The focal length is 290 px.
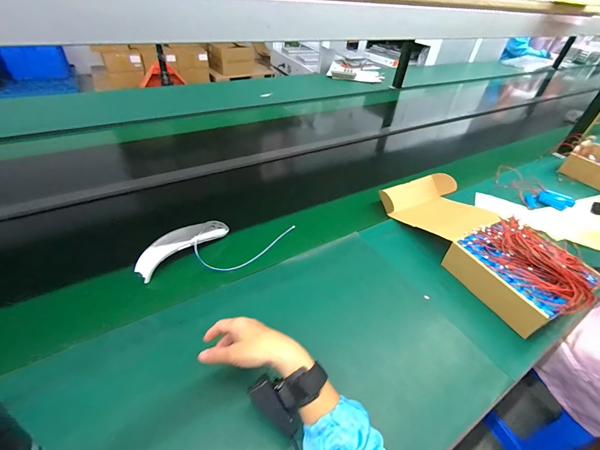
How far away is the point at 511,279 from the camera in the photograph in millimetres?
525

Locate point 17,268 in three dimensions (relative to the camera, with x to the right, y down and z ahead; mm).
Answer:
(-809, 126, 829)

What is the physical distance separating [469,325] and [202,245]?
1.757ft

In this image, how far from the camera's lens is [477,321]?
52.5cm

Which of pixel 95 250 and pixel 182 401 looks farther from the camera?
pixel 95 250

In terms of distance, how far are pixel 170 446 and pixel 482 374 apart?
0.453 m

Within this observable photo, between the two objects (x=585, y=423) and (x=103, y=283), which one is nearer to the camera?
(x=103, y=283)

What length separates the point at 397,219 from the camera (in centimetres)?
71.8

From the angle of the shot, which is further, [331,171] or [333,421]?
[331,171]

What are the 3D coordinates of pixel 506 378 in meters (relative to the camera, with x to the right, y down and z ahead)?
(0.316, 0.235, 0.442)

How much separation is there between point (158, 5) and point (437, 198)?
171.1 cm

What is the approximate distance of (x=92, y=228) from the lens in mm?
973

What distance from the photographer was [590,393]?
670 mm

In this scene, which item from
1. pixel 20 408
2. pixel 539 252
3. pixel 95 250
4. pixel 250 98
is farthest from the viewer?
pixel 250 98

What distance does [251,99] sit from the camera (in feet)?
5.778

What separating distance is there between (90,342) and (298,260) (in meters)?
0.370

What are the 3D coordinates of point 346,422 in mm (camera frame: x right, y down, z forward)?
(51, 215, 316)

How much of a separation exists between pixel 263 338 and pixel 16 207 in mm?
710

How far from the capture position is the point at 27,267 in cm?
85.0

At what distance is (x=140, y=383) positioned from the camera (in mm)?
414

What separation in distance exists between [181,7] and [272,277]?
1.714 meters

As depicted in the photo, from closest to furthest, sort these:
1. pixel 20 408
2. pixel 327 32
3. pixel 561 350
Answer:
pixel 20 408, pixel 561 350, pixel 327 32

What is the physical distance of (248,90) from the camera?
1748 millimetres
